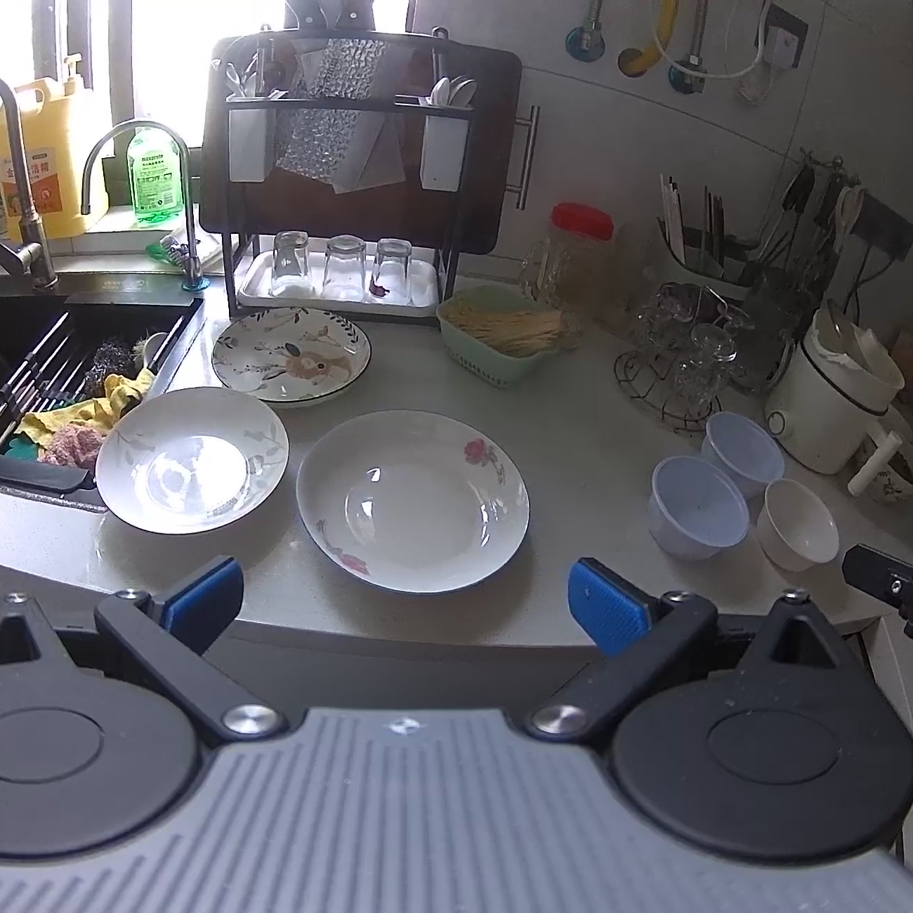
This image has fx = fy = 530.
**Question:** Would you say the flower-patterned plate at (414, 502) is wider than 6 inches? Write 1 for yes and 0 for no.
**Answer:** 1

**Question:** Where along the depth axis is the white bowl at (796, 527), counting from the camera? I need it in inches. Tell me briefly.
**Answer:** The camera is separated from the white bowl at (796, 527) by 19.7 inches.

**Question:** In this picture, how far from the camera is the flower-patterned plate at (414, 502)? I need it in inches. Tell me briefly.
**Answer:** The estimated depth of the flower-patterned plate at (414, 502) from the camera is 18.8 inches.

